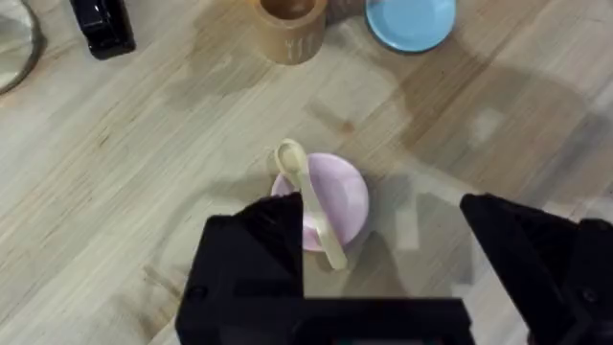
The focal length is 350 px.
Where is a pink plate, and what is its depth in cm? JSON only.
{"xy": [339, 185], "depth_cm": 29.0}
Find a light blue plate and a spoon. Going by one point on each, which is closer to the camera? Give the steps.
Light blue plate: pixel (412, 23), depth ≈ 31.4 cm
Spoon: pixel (290, 154), depth ≈ 28.2 cm
Comparison: 28.2 < 31.4
Closer to the camera: spoon
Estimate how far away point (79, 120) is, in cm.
29.6
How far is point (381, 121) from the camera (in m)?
0.305
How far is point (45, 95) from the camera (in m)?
0.298
